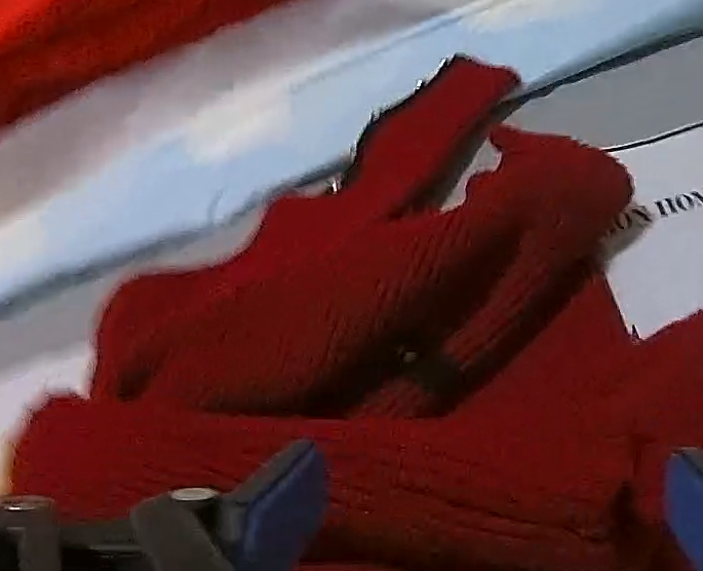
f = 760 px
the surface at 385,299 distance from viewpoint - 387 millimeters
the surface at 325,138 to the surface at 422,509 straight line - 455 millimeters
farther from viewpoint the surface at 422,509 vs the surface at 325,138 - the surface at 325,138
